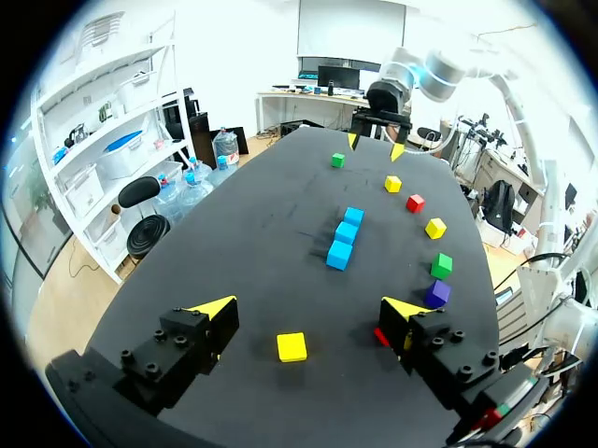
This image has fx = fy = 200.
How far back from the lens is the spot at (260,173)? 50.2 centimeters.
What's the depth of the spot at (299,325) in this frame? 23.4 centimeters.
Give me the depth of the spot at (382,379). 17.8 centimeters.
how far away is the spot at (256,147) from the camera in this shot 244.7 centimeters.
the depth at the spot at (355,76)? 220.6 centimeters.
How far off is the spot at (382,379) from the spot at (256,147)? 273.0 centimeters.
